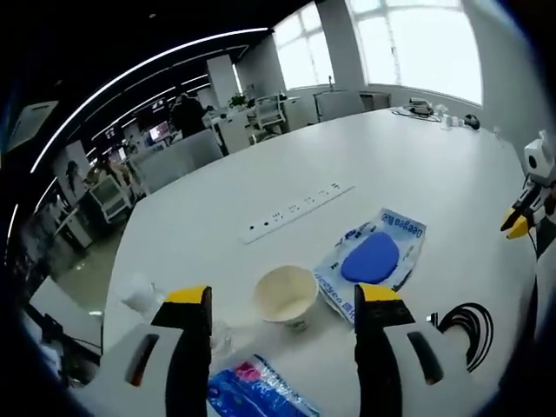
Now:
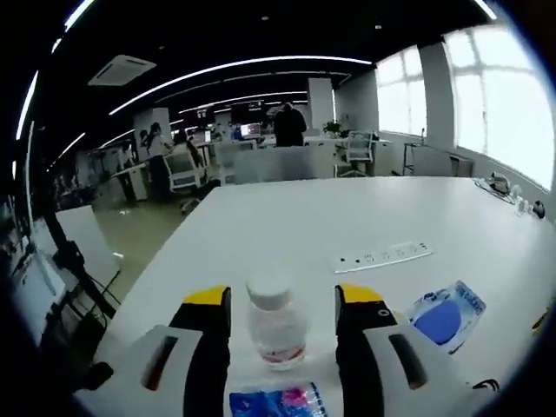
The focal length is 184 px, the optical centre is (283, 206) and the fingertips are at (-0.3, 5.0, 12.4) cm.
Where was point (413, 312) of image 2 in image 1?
[335, 256]
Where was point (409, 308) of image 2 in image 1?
[330, 253]
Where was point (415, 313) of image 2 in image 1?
[338, 256]
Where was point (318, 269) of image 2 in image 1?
[234, 246]
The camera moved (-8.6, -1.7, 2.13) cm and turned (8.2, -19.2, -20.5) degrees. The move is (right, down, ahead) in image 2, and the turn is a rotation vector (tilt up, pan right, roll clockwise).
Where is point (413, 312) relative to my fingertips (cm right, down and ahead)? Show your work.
Match in image 1: (335, 256)
Lens distortion: too large to triangulate
Estimated depth ≈ 20.7 cm
Right of the camera ≈ 21.2 cm
Down from the camera ≈ 17.3 cm
Offset = (right, down, depth) − fingertips = (21.2, 17.3, 20.7) − (-0.3, 5.0, 12.4) = (21.5, 12.3, 8.3) cm
Between the fingers? no
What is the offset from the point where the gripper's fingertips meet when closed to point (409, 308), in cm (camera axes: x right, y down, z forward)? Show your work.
Match in image 1: (330, 253)
Lens distortion: too large to triangulate
Estimated depth ≈ 21.5 cm
Right of the camera ≈ 20.9 cm
Down from the camera ≈ 16.9 cm
Offset = (right, down, depth) − fingertips = (20.9, 16.9, 21.5) − (-0.3, 5.0, 12.4) = (21.2, 11.9, 9.1) cm
Between the fingers? no
